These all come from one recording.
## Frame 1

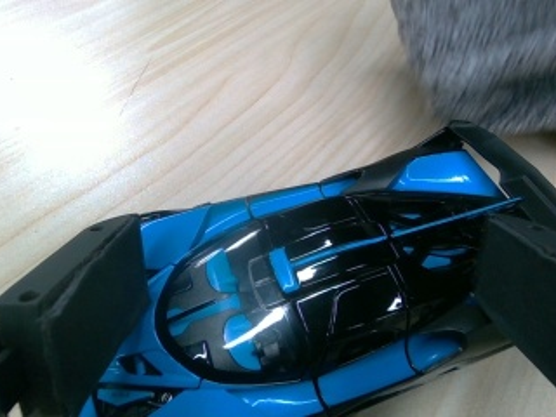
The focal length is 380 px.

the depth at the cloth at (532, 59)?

143 millimetres

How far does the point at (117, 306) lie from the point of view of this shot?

73 millimetres

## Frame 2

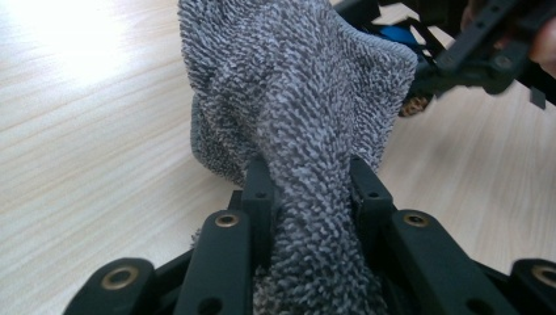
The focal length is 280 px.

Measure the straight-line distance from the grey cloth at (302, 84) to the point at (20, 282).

147 millimetres

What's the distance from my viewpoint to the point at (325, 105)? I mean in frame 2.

86 millimetres

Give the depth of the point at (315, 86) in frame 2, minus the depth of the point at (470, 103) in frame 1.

-70 millimetres

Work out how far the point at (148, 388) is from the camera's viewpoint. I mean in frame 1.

83 millimetres

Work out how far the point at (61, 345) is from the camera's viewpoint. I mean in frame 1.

58 millimetres

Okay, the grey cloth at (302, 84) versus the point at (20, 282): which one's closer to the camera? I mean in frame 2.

the grey cloth at (302, 84)

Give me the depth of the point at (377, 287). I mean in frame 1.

92 millimetres

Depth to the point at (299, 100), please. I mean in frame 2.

84 millimetres

